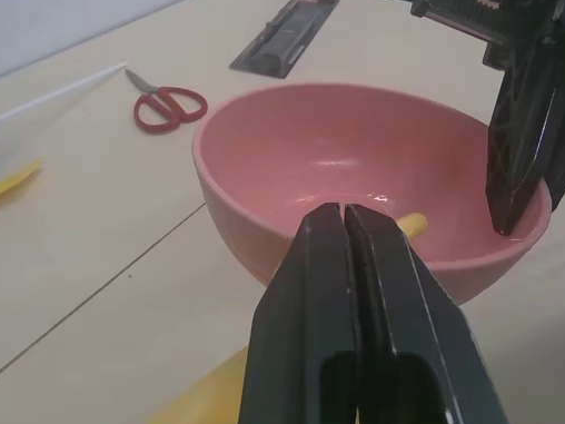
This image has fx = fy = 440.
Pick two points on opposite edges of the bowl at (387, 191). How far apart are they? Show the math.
Physical size ~ 11.8 cm
Edges: (197, 174), (550, 207)
Size in the image = sqrt((550 - 197)**2 + (207 - 174)**2) = 355 px
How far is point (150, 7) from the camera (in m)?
0.69
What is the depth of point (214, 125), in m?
0.18
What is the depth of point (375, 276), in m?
0.07
